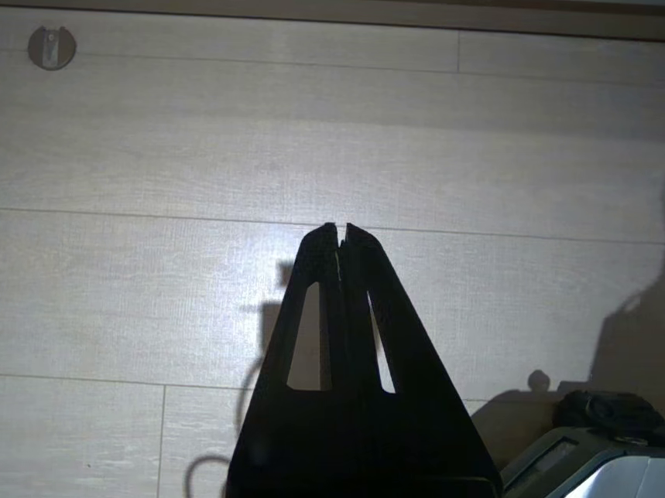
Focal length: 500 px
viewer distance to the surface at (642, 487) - 35.7 cm.
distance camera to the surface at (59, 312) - 57.2 cm.
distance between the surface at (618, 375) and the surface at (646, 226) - 18.3 cm.
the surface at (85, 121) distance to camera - 59.1 cm.
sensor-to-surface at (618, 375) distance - 61.9 cm.
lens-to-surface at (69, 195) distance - 58.4 cm.
